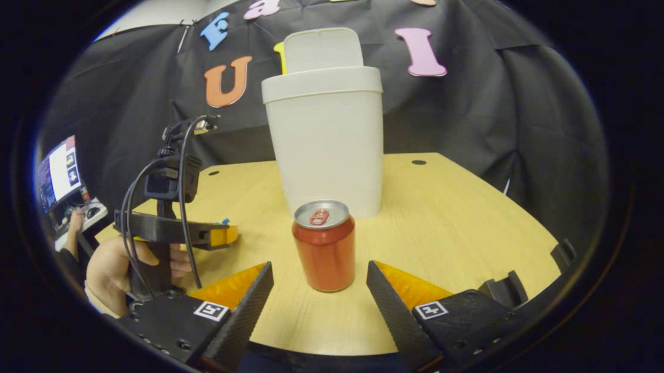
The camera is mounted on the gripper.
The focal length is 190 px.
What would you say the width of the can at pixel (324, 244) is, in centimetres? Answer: About 5.7 centimeters.
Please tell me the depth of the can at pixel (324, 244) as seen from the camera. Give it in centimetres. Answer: Looks like 16.8 centimeters.
